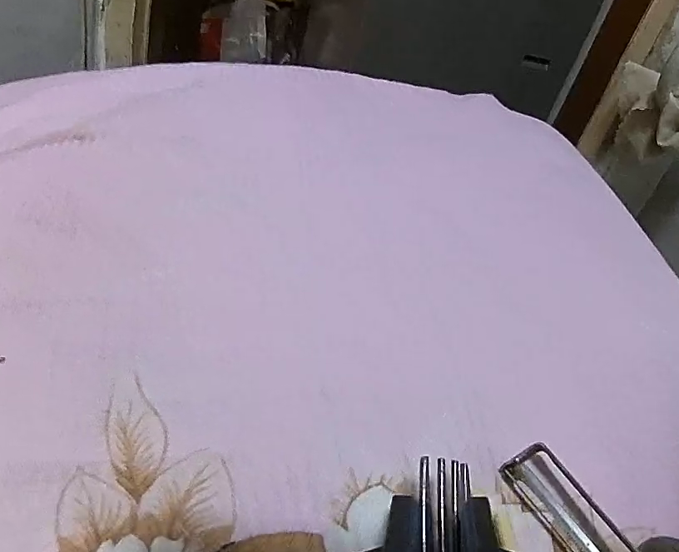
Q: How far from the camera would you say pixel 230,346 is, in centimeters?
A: 15.1
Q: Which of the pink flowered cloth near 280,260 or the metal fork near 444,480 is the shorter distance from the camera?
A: metal fork
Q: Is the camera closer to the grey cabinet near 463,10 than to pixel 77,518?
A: No
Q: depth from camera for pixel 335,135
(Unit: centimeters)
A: 25.1
